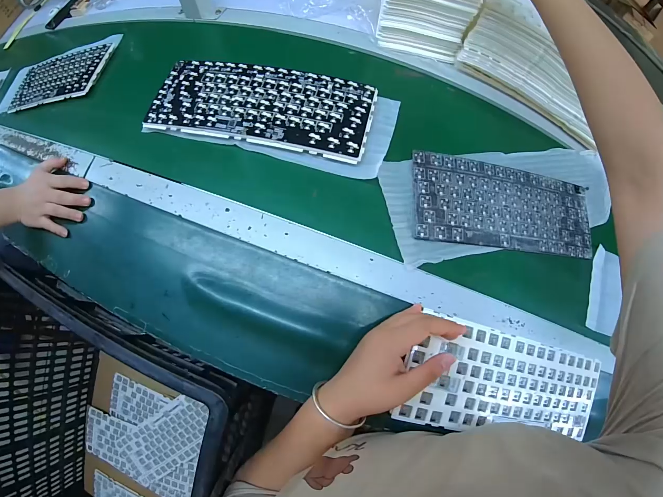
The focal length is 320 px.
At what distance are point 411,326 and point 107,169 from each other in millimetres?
452

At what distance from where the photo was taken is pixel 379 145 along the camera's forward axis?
1.292 ft

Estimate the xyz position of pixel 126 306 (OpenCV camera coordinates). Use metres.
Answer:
(-0.261, 0.070, 0.346)

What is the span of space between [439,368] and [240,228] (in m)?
0.26

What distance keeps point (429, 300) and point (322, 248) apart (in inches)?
5.40

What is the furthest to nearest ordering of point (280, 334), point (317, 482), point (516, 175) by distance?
point (516, 175) > point (280, 334) > point (317, 482)

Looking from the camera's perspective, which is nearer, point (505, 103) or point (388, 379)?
point (388, 379)

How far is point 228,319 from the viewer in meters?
0.35

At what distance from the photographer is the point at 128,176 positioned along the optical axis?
37.7cm

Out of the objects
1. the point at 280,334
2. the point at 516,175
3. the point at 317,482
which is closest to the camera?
the point at 317,482

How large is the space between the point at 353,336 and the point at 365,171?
0.19 meters

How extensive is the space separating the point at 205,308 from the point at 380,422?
0.24 m

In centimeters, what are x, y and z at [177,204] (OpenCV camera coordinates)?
(-19.3, -5.7, 37.1)

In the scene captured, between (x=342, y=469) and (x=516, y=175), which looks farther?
(x=516, y=175)

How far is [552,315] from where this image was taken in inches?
14.04

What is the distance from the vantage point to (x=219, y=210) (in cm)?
37.1

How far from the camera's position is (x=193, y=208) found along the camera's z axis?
0.37m

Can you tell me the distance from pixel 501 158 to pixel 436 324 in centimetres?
27.8

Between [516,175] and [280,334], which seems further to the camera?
[516,175]

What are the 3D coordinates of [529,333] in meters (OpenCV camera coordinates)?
(0.255, 0.107, 0.349)

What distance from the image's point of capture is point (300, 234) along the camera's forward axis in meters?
0.37

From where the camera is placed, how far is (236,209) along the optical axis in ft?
1.22

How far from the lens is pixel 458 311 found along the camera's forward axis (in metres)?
0.35
